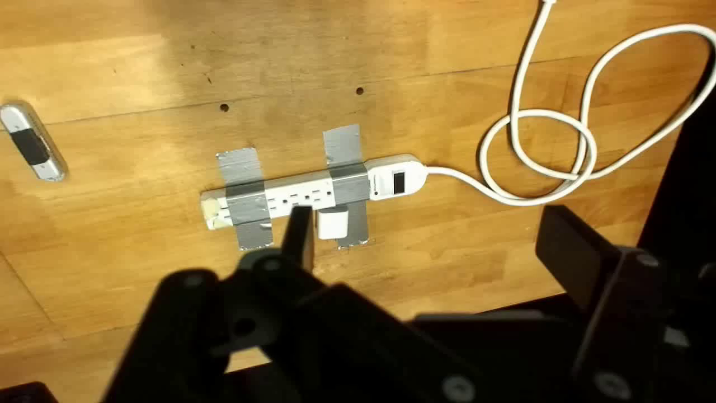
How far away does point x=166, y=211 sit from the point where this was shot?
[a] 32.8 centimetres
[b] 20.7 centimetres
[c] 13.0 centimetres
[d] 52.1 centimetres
d
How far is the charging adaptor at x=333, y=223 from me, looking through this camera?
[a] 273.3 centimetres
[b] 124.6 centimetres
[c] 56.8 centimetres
c
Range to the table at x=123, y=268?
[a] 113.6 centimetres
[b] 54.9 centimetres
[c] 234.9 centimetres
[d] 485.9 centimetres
b
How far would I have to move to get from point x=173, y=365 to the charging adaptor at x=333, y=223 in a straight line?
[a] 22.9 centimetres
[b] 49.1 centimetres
b
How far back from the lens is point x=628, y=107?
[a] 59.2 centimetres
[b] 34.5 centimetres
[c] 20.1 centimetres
a
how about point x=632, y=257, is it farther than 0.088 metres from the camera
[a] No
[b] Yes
b
